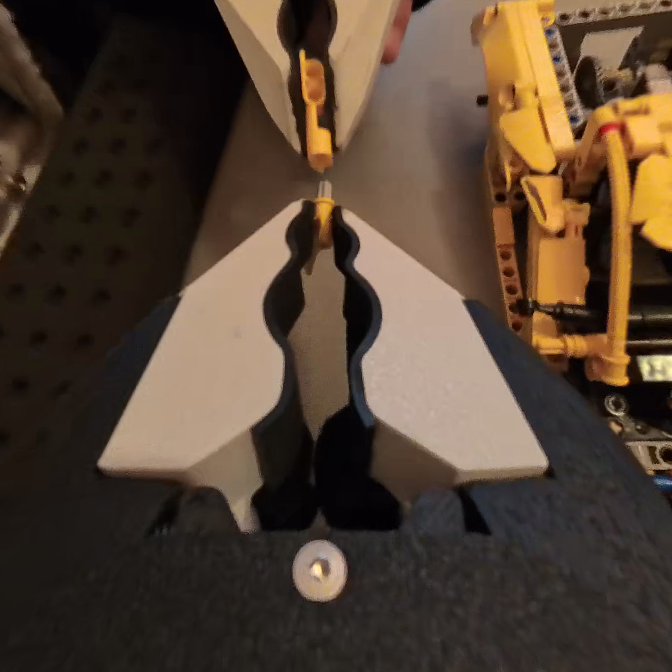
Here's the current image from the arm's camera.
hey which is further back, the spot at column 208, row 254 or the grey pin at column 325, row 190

the spot at column 208, row 254

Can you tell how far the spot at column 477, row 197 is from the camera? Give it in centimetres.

21.1 cm

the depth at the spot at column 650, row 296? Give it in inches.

5.9 in

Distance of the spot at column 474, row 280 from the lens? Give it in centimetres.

20.1 cm

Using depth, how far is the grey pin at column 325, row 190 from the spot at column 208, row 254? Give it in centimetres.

10.2 cm

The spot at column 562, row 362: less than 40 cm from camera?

yes

